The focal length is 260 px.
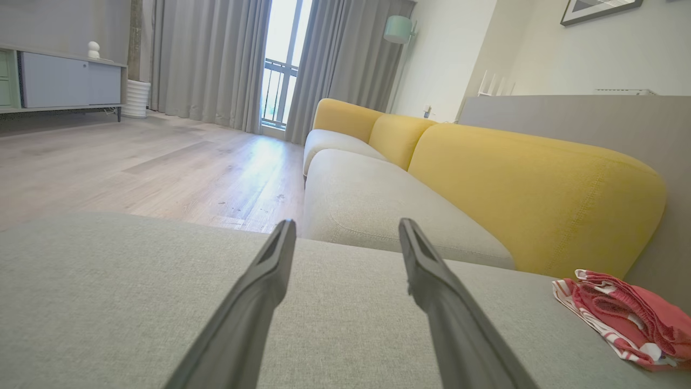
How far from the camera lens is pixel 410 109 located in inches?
108.58

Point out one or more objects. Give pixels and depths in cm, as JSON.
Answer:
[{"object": "yellow backrest", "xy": [540, 189], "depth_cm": 75.7}, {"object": "garment", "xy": [631, 319], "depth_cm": 35.2}]

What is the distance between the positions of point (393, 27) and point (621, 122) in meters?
2.695

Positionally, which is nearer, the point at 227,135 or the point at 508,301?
the point at 508,301

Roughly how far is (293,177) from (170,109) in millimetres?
2349

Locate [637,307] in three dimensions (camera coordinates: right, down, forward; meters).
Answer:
(0.405, 0.140, 0.341)

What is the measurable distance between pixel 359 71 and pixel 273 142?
4.800ft

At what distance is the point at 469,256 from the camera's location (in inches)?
26.61

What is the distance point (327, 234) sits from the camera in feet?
2.103

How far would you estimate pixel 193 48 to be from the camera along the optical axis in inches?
122.80

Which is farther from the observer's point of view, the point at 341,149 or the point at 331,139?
the point at 331,139

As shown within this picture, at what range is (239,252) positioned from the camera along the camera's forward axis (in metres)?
0.351

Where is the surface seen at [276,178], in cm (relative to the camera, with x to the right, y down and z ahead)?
(-51.1, -21.0, 196.4)

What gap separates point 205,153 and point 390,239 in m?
1.961

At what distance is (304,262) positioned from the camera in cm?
36.5

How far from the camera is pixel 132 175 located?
1356 mm

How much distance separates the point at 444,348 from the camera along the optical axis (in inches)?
2.66
